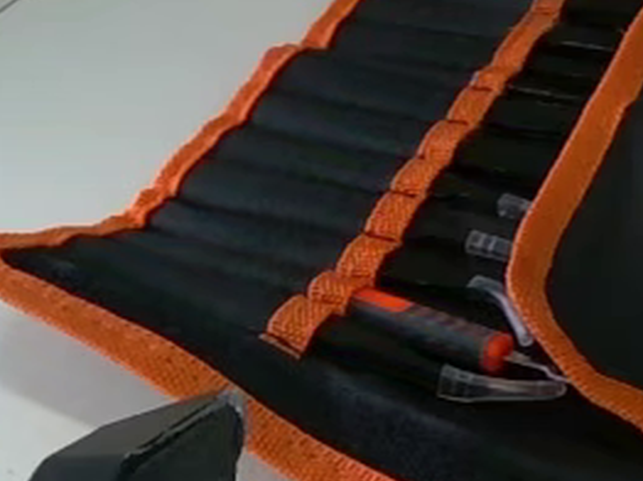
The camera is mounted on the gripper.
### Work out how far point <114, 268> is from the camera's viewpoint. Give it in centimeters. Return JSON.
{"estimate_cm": 23.3}

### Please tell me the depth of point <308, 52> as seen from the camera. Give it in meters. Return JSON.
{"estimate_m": 0.292}

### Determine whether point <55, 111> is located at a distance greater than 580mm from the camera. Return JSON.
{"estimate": false}

